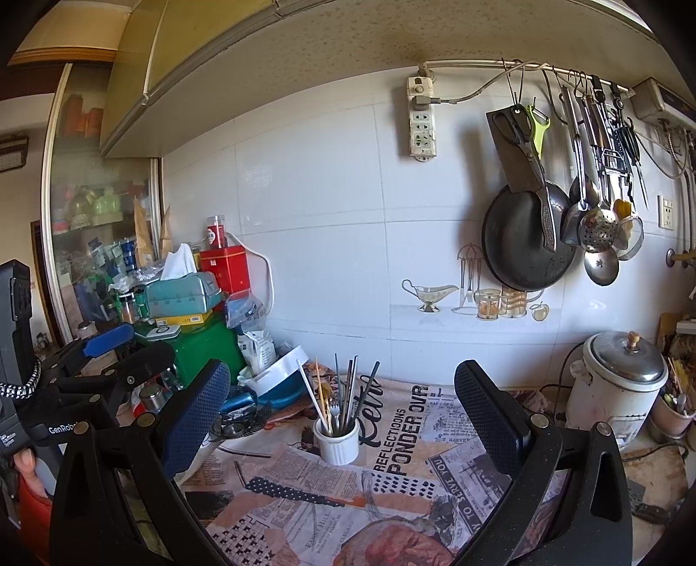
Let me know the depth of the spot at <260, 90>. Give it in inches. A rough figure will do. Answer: Depth: 21in.
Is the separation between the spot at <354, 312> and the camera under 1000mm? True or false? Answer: true
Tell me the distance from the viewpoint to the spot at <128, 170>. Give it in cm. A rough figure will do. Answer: 73cm or so.
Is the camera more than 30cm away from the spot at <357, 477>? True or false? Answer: true
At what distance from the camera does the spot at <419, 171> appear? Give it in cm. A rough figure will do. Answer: The spot at <419, 171> sits about 53cm away.
